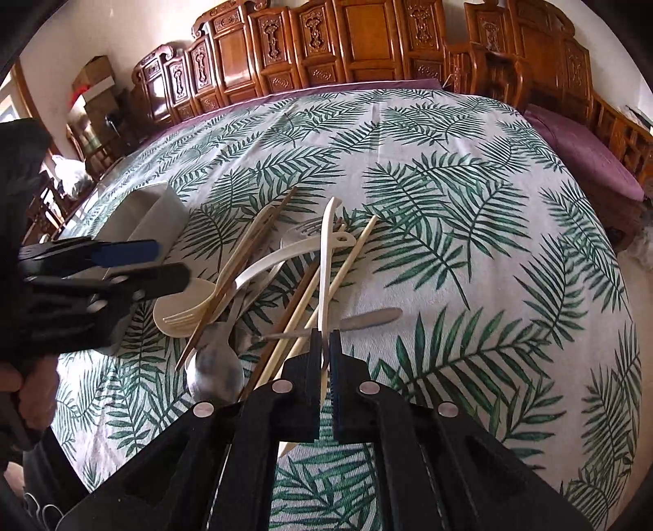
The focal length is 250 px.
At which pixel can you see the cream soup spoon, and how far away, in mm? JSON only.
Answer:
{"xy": [179, 310], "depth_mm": 168}

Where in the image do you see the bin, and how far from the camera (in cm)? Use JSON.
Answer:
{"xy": [155, 212], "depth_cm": 21.9}

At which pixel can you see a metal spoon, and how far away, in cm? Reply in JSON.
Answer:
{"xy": [214, 367], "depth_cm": 14.9}

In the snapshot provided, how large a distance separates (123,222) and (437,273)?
391 millimetres

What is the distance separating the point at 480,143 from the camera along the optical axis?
262 mm

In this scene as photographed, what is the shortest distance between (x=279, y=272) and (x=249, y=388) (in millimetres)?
93

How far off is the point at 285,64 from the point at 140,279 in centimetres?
129.5

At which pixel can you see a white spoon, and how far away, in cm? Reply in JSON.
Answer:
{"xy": [325, 266], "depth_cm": 16.0}

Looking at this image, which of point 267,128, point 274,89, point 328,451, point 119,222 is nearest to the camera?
point 328,451

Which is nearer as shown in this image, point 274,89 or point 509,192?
point 509,192

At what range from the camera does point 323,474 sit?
4.40 inches

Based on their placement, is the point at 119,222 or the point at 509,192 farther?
the point at 119,222

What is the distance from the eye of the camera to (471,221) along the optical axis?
191 millimetres

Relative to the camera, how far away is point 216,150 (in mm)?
391

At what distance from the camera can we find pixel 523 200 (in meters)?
0.19

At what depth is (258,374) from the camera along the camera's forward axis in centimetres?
15.3

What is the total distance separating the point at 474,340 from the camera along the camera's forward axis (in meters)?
0.14

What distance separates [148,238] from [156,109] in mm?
1822

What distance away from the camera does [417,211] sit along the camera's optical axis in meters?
0.21

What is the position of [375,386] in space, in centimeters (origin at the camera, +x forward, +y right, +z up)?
(8.0, 1.7, -3.8)

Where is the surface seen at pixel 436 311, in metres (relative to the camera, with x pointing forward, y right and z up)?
(0.156, 0.074, -0.023)
